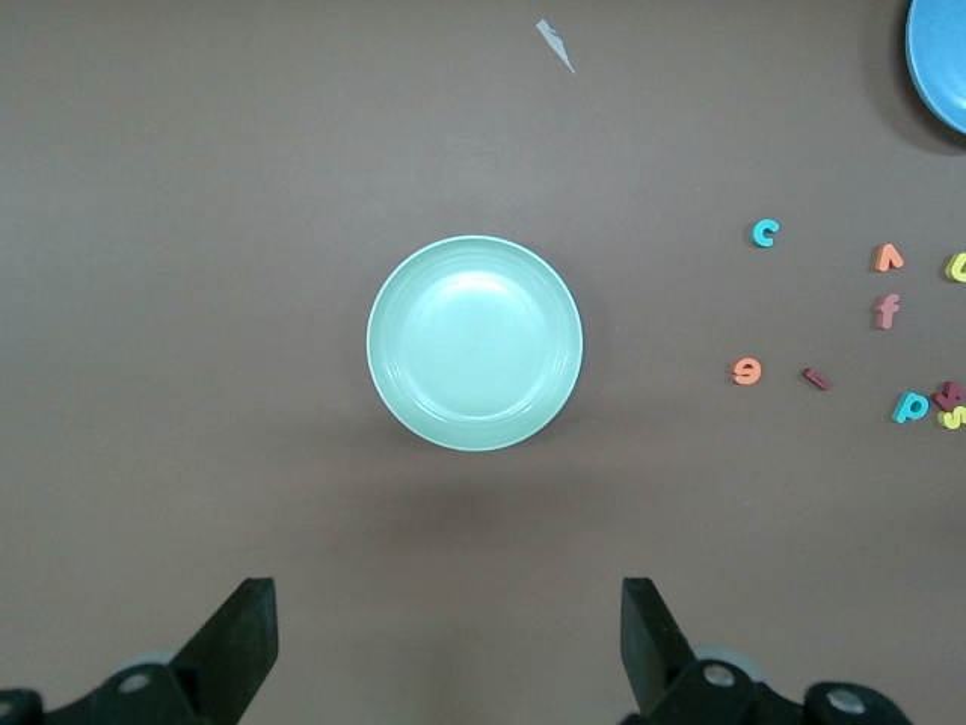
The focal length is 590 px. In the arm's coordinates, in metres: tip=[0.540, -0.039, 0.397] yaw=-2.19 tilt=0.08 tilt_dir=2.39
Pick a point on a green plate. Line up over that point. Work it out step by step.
Green plate: pixel (473, 342)
Where the gripper would land: (481, 365)
Offset right in the picture ≈ -0.007 m
Offset up in the picture ≈ 0.022 m
Picture right, in the arm's axes = (cos(yaw), sin(yaw)) = (cos(-2.19), sin(-2.19)) = (-0.580, -0.814)
Picture up, in the arm's axes = (-sin(yaw), cos(yaw)) = (0.814, -0.580)
Move = offset right · picture right + offset up · picture up = -0.007 · (-0.580, -0.814) + 0.022 · (0.814, -0.580) = (0.022, -0.007) m
Target = tip + move = (0.540, -0.039) + (0.022, -0.007) = (0.562, -0.046) m
Distance to move = √(0.022² + (-0.007)²) = 0.023 m
Already lined up (within 0.02 m)? 0.023 ≥ 0.02, so no
